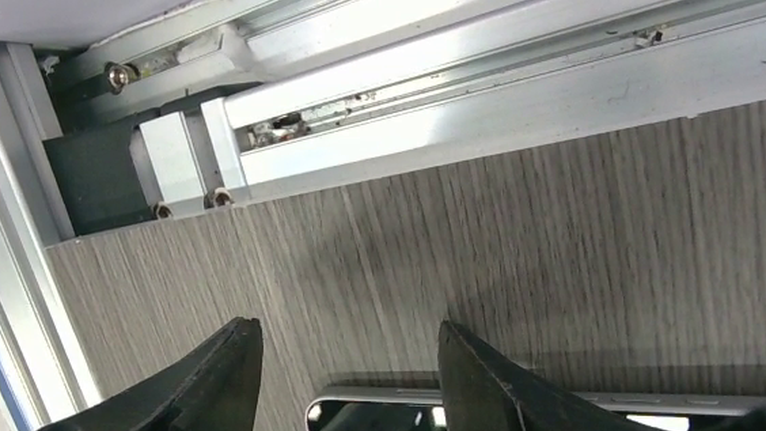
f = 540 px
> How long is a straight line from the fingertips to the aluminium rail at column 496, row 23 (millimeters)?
90
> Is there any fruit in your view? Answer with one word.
No
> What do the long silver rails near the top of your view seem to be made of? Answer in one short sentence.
They seem to be made of metal, probably aluminium.
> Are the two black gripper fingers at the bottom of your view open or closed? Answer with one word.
Open
